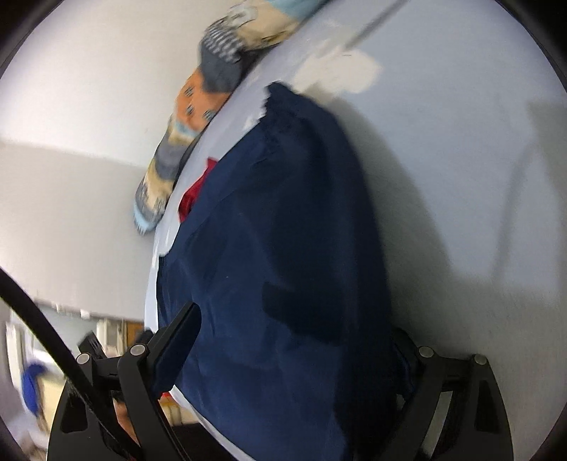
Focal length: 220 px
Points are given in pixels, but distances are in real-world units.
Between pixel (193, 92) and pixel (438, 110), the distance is 25.3 inches.
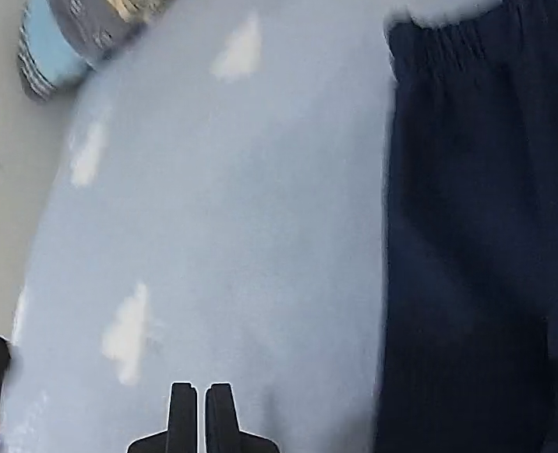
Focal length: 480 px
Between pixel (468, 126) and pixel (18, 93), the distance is 38.4 inches.
